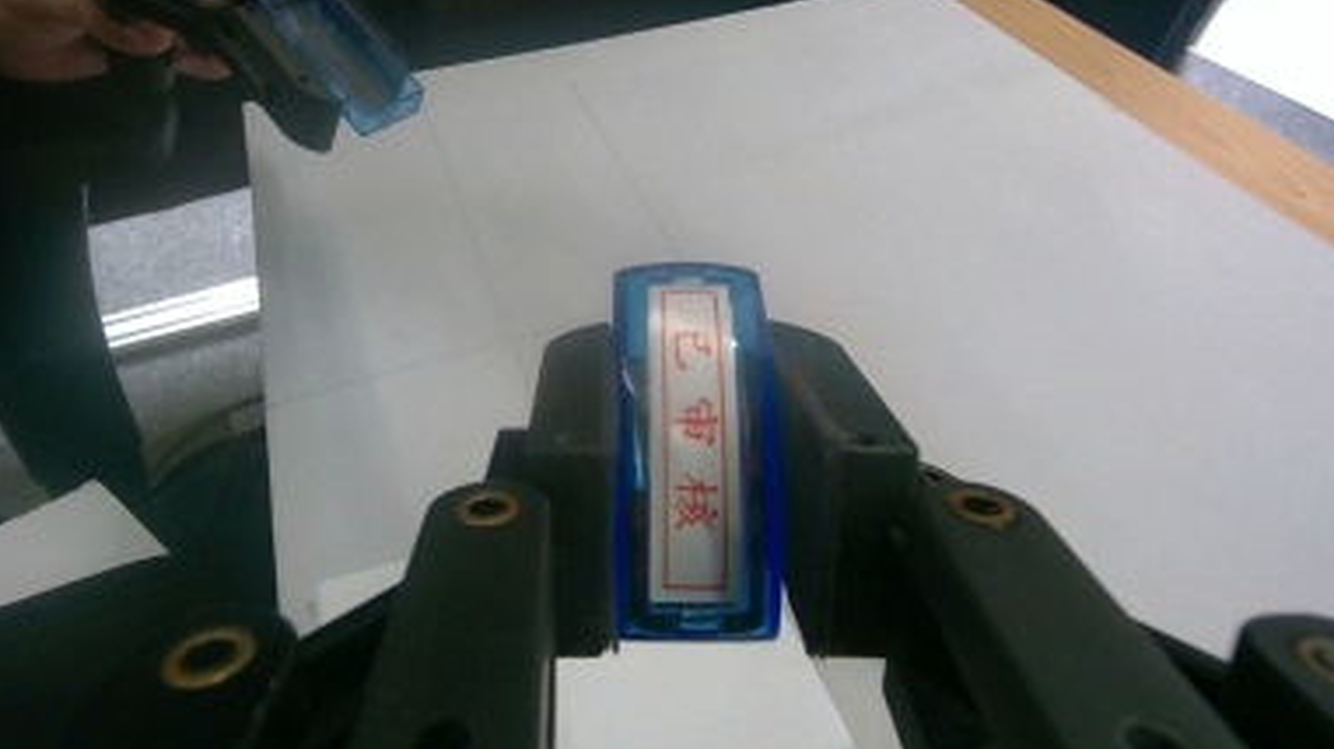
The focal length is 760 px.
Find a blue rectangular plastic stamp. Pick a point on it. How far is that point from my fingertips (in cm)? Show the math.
Where the fingertips would meet: pixel (678, 389), depth: about 11.2 cm
Blue rectangular plastic stamp: pixel (698, 397), depth: about 9.3 cm
Forward = object depth - fingertip depth = 9.3 - 11.2 = -1.9 cm
Right of the fingertips: about 0.1 cm
Down from the fingertips: about 0.0 cm
Distance = sqrt(forward^2 + right^2 + down^2) = sqrt((-1.9)^2 + 0.1^2 + 0.0^2) = 1.9 cm
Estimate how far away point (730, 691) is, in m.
0.241
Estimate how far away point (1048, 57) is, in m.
0.519
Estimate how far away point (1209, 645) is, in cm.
24.7
